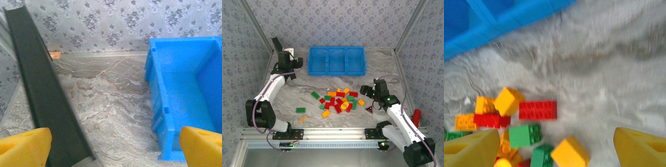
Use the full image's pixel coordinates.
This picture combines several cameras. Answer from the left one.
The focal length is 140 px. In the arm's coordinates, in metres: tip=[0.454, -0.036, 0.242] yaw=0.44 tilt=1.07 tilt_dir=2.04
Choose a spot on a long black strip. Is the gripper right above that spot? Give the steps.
Long black strip: pixel (42, 90)
Going straight down, the gripper lands at: (119, 165)
Offset right in the picture ≈ -0.105 m
Offset up in the picture ≈ 0.077 m
Picture right, in the arm's axes = (cos(yaw), sin(yaw)) = (cos(0.44), sin(0.44)) = (0.905, 0.426)
Picture up, in the arm's axes = (-sin(yaw), cos(yaw)) = (-0.426, 0.905)
Move = offset right · picture right + offset up · picture up = -0.105 · (0.905, 0.426) + 0.077 · (-0.426, 0.905) = (-0.128, 0.025) m
Target = tip + move = (0.454, -0.036) + (-0.128, 0.025) = (0.326, -0.011) m
Distance to move = √((-0.128)² + 0.025²) = 0.130 m
Lined up (within 0.02 m)? 0.130 ≥ 0.02, so no
